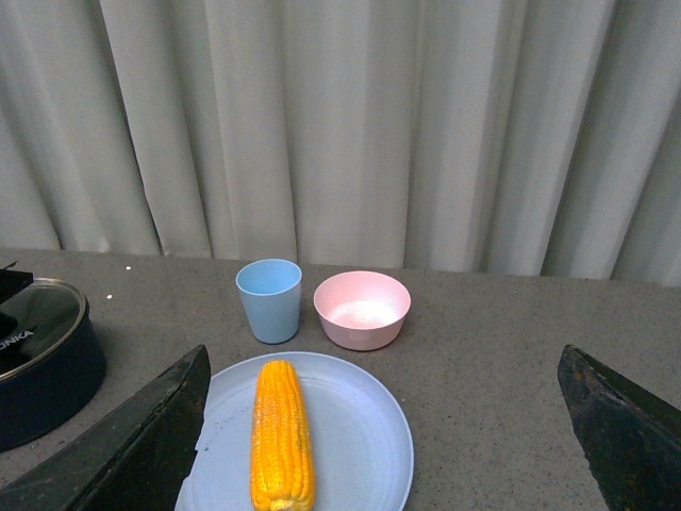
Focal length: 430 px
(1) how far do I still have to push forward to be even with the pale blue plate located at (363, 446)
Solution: around 6.8 inches
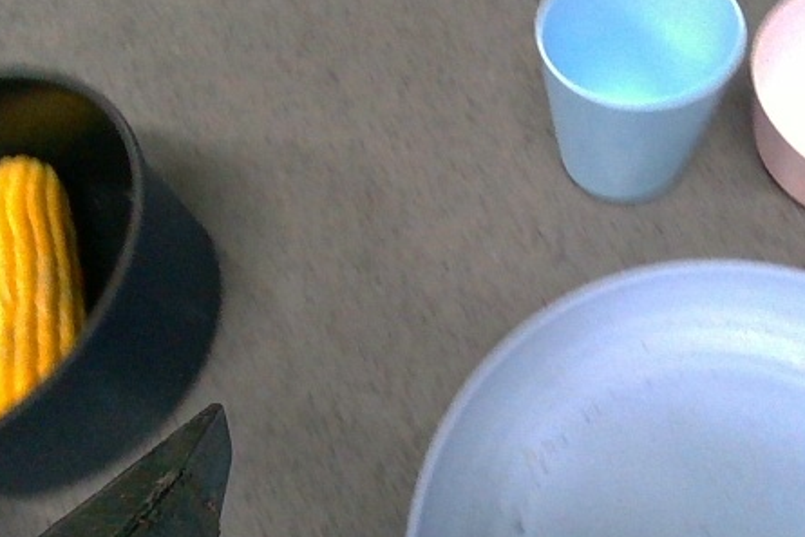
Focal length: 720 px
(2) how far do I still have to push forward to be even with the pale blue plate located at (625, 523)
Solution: around 4.0 inches
